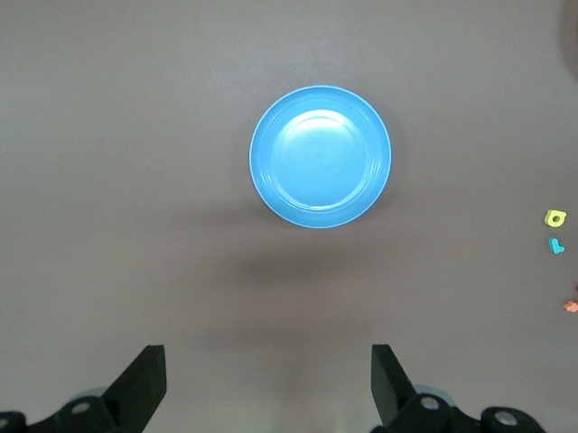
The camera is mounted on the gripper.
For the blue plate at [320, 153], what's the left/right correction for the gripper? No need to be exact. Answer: Just about 50 mm right.
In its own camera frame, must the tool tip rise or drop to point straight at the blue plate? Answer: Up, as the camera sees it.
